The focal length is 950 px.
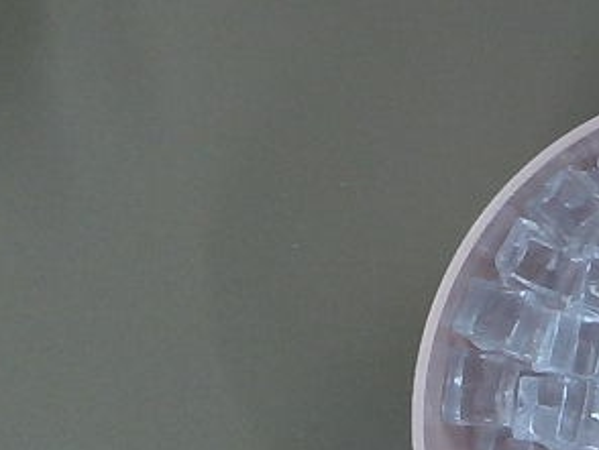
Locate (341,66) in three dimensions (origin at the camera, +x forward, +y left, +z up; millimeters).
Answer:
(374, -16, 63)

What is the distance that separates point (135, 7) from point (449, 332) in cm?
18.5

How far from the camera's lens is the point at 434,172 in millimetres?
371

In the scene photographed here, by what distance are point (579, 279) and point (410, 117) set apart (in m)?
0.101

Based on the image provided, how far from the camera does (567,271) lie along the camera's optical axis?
12.08 inches

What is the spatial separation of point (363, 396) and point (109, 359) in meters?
0.101

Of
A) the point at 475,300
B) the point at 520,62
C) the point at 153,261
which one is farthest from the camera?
the point at 153,261

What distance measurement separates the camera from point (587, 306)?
0.306 meters

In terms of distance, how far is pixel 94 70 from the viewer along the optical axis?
0.388 m

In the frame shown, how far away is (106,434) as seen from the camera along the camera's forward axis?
0.392 meters

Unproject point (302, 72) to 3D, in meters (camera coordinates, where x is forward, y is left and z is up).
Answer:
(0.376, -0.001, 0.061)

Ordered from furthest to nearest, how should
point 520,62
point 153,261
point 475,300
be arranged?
point 153,261, point 520,62, point 475,300

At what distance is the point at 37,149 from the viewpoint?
39.2cm

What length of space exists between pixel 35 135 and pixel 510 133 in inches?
7.39

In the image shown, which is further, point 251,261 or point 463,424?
point 251,261

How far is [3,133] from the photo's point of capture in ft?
1.293

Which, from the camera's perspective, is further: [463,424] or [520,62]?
[520,62]

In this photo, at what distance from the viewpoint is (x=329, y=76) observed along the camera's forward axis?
1.230 ft

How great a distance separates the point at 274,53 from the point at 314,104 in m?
0.026

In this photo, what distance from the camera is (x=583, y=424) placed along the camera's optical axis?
1.011 ft

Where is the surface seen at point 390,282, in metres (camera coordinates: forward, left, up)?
(0.375, -0.036, -0.023)
